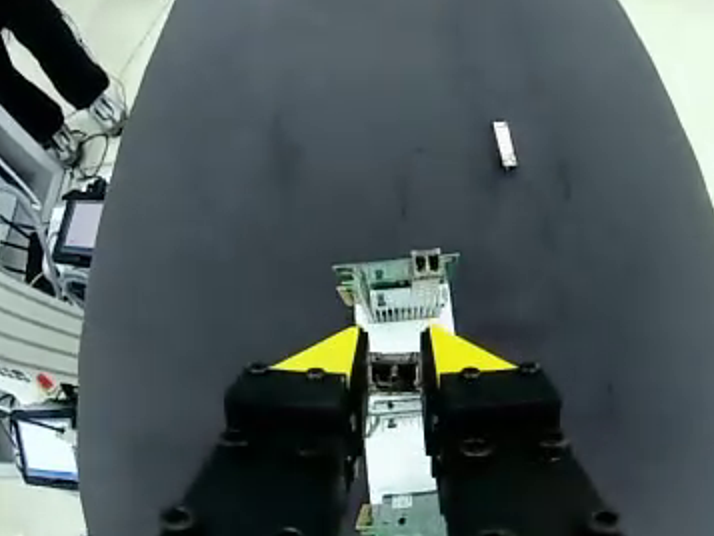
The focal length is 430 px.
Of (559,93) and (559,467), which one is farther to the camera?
(559,93)

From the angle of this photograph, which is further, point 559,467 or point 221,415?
point 221,415

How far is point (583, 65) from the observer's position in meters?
0.408

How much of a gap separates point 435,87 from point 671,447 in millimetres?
443

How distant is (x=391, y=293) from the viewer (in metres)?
0.259

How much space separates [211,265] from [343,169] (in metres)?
0.157

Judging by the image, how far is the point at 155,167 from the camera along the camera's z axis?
1.393ft

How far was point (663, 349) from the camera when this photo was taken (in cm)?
31.0

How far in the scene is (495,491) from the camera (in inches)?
2.88

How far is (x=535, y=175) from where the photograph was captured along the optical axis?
0.376 meters

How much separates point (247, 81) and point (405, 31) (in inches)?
7.91

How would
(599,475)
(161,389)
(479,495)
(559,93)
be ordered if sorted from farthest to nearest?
(559,93) → (161,389) → (599,475) → (479,495)

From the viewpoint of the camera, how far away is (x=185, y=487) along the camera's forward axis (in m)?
0.325

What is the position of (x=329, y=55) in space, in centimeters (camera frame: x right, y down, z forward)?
(-3.7, -24.5, 44.8)

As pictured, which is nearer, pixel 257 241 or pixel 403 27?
pixel 257 241

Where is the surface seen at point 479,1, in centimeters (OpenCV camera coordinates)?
(15.5, -34.5, 45.4)

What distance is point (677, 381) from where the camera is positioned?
299 mm

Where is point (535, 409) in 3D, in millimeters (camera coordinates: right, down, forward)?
(40, 35, 89)

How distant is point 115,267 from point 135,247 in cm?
3.2

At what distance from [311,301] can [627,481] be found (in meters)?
0.325

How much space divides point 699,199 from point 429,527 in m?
0.412

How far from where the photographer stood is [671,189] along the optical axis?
351 millimetres

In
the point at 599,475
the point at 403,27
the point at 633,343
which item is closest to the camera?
the point at 599,475
